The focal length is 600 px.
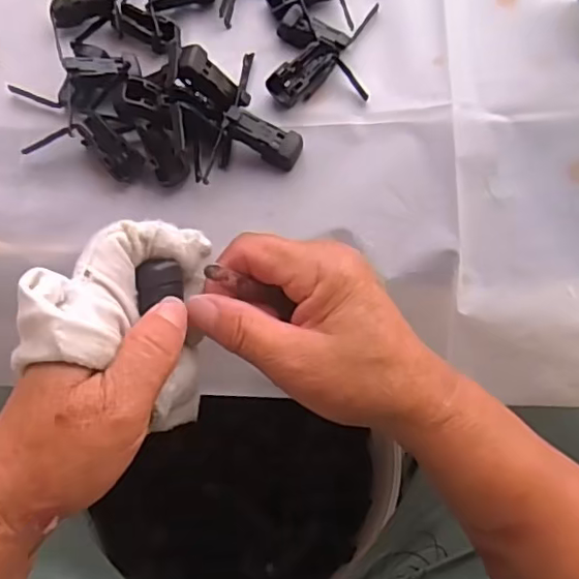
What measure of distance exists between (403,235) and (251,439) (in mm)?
269

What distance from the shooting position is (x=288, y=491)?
534 millimetres

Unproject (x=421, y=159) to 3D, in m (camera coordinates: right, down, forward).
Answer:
(0.079, -0.078, 0.360)

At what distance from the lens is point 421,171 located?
35.7 cm

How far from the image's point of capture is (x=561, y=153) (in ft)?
1.186

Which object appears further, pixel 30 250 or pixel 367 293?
pixel 30 250

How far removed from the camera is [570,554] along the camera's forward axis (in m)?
0.260

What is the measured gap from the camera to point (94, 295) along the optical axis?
0.785 ft

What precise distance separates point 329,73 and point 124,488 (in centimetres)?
37.6

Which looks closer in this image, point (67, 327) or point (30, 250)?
point (67, 327)

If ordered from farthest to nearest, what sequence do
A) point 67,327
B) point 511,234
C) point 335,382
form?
point 511,234 > point 335,382 > point 67,327

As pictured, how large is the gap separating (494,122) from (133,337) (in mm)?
261

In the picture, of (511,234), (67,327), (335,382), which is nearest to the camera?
(67,327)

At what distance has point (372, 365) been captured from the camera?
9.70 inches

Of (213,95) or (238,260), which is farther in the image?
(213,95)

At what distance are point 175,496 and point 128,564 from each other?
0.218 feet

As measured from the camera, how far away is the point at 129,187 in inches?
14.56

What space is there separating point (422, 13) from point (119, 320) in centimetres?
29.3

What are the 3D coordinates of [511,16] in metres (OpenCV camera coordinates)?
(0.146, -0.180, 0.397)

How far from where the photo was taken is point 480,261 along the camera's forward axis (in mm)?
343

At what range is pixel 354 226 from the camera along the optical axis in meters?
0.350

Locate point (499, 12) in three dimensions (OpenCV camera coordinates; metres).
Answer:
(0.139, -0.183, 0.398)

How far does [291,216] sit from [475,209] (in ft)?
0.352
